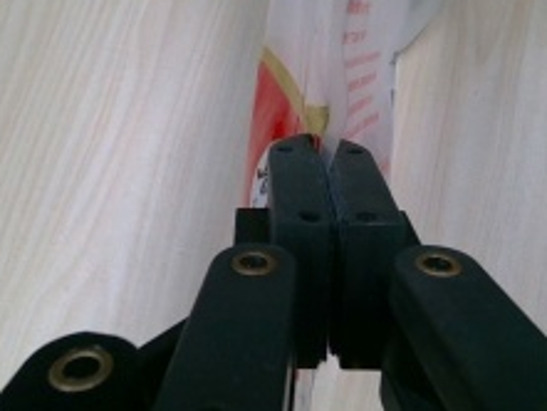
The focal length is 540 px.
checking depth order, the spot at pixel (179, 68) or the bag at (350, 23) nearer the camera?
That's the bag at (350, 23).
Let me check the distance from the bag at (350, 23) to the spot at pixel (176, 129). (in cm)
I get 20.4 cm.
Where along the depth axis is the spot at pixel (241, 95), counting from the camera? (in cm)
Approximately 30.7 cm.
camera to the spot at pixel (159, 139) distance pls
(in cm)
Around 30.6 cm.
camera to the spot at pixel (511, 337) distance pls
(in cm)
6.1 cm, roughly.
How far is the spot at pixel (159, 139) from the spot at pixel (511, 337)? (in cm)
The distance is about 26.6 cm.
